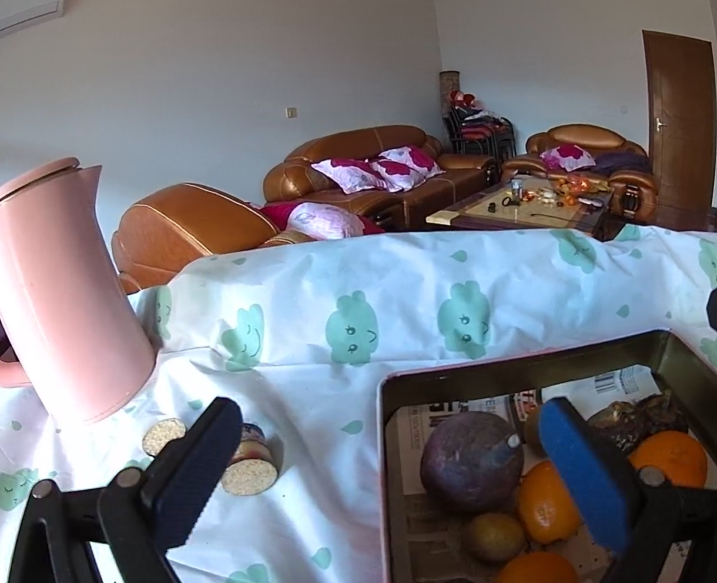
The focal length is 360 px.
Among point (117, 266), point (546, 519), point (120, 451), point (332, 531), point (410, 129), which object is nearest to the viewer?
point (546, 519)

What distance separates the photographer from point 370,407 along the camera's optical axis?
23.0 centimetres

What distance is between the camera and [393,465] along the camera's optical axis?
0.598ft

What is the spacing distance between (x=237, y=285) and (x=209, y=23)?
8.740 ft

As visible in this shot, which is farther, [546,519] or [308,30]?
[308,30]

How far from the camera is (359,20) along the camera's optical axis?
287.2cm

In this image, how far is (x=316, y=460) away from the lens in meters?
0.197

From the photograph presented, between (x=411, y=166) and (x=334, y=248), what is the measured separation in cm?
274.6

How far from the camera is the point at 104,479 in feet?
0.600

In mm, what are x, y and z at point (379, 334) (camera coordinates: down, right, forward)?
(35, 17, 290)

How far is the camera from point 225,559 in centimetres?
13.9

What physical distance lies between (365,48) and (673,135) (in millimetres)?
3566

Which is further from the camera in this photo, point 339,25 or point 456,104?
point 456,104

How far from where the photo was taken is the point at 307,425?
227 mm

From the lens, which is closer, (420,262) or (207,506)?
(207,506)

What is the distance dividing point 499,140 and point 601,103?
53.75 inches

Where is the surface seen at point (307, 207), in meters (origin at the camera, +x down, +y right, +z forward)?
(-0.331, -0.207, 1.398)

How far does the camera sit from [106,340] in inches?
10.11

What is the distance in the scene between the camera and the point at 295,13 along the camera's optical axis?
7.735ft

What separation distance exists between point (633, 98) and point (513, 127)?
62.55 inches

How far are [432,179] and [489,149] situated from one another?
4.269 ft

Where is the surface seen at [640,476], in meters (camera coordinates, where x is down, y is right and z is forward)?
(0.043, 0.064, 0.056)

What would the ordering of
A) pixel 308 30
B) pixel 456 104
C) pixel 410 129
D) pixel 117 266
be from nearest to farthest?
1. pixel 117 266
2. pixel 308 30
3. pixel 410 129
4. pixel 456 104
